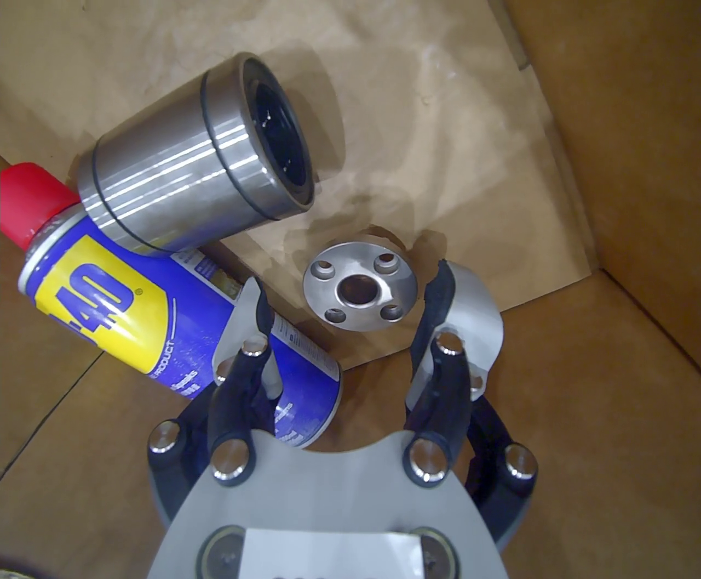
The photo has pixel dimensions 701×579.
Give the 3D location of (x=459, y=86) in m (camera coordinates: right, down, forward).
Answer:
(0.047, -0.076, 0.098)

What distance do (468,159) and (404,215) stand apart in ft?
0.121

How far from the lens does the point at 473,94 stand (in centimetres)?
9.8

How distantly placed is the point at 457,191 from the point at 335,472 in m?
0.119

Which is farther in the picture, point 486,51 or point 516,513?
point 486,51

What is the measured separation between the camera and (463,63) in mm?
93

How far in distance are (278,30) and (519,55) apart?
0.091 meters

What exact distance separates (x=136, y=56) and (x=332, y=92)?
0.084m

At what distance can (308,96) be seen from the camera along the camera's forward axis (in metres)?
0.104

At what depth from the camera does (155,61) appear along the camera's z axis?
101 millimetres

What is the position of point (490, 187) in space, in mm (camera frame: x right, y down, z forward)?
(69, -43, 118)

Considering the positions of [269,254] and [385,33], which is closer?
[385,33]

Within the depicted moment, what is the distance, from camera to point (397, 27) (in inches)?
3.54

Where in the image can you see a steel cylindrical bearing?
[185,175]

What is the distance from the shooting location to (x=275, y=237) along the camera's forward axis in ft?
0.471

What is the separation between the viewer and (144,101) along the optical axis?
4.32 inches

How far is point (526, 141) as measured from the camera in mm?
105

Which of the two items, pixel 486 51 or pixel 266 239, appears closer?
pixel 486 51

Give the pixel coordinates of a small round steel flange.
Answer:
(359, 286)
